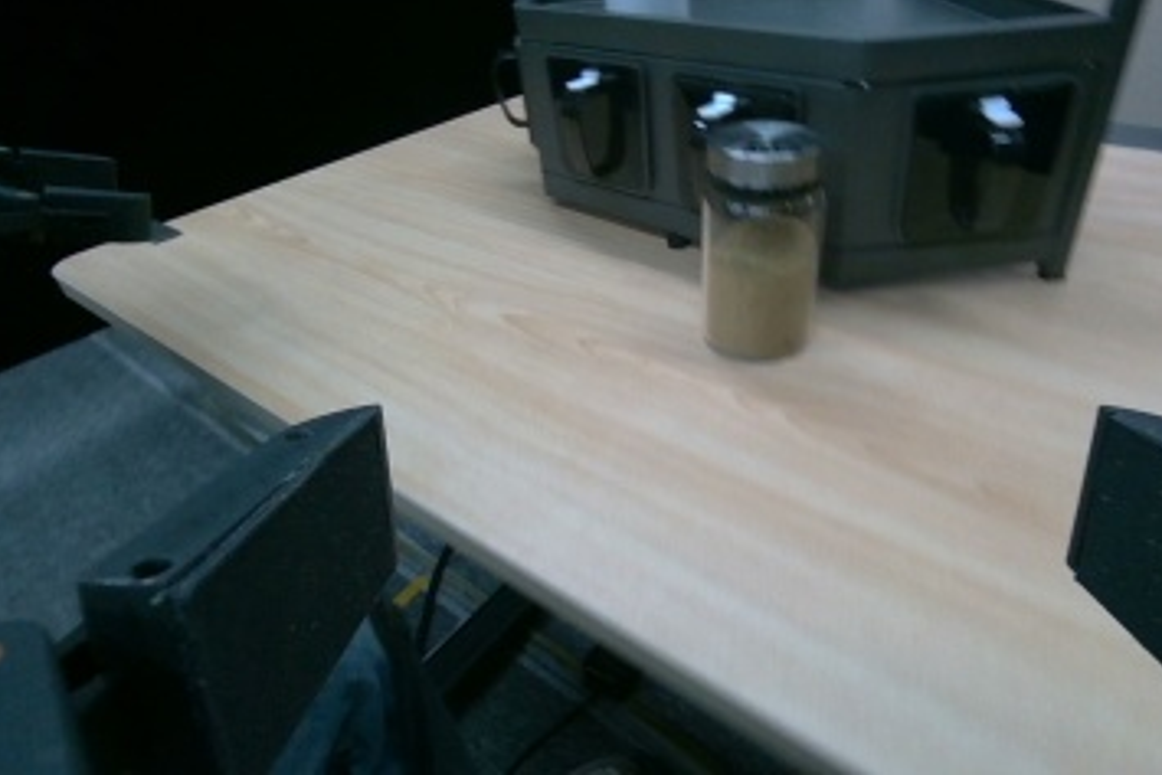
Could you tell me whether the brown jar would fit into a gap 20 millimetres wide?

no

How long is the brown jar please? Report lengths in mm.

119 millimetres

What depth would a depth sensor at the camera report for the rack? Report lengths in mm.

348 millimetres

